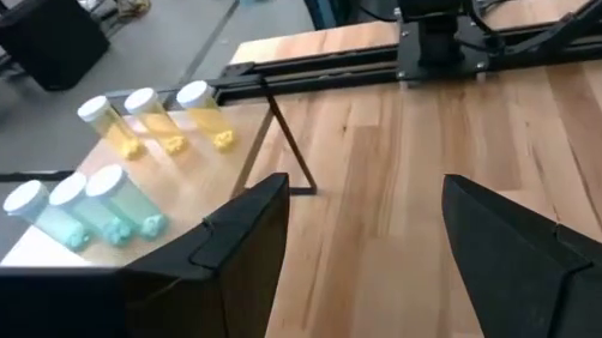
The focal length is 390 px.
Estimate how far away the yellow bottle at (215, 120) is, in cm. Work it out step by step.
Physical size ≈ 6.3 cm
Endpoints: (187, 85), (233, 142)
Apparent size = √((233 - 187)² + (142 - 85)²) = 73 px
Depth = focal length × physical size / apparent size = 390 × 6.3 / 73 = 33.7 cm
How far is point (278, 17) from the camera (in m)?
2.73
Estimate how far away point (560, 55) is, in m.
0.51
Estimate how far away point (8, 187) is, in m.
2.14
